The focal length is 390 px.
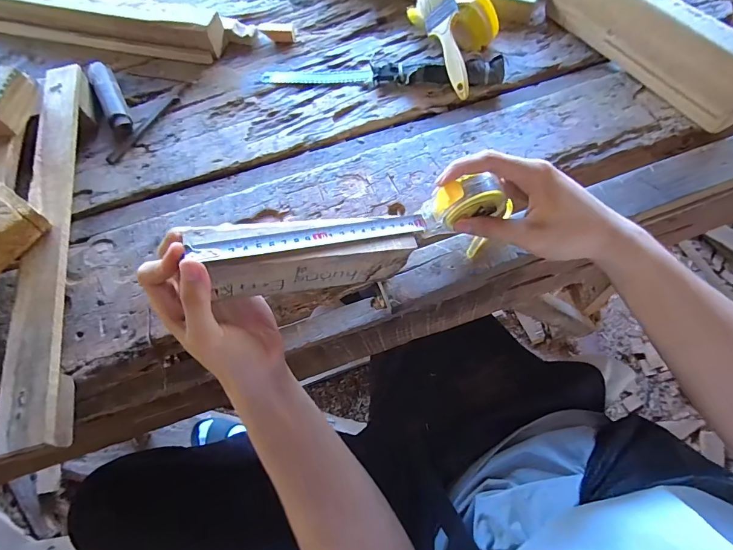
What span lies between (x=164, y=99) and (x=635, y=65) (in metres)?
0.61

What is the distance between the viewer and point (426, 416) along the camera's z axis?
1.552 ft

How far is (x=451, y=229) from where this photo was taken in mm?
354

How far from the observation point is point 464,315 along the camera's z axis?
0.48 m

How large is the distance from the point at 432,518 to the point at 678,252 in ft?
3.77

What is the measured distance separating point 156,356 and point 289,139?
29.8 centimetres

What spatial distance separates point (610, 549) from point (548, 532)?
6.9 centimetres

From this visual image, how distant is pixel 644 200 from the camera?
0.41 metres

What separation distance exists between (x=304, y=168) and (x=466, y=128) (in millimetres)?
206

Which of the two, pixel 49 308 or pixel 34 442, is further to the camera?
pixel 49 308

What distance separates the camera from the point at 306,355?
415mm

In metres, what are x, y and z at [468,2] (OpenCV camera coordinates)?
(0.129, -0.345, 0.496)

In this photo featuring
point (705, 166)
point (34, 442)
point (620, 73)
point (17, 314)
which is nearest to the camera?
point (34, 442)

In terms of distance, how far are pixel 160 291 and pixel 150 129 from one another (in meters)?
0.33

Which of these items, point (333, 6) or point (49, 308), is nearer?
point (49, 308)

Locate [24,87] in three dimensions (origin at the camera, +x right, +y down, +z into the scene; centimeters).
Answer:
(-39.9, -21.9, 45.0)

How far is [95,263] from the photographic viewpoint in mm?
426

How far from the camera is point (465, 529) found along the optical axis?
0.36 meters

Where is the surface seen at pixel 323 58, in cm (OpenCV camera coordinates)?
(-6.2, -31.2, 56.2)

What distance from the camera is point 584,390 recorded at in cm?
47.3

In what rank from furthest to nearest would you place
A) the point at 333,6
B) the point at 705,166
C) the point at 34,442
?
the point at 333,6, the point at 705,166, the point at 34,442

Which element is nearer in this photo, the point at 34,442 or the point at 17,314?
the point at 34,442

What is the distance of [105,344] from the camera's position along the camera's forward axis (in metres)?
0.38
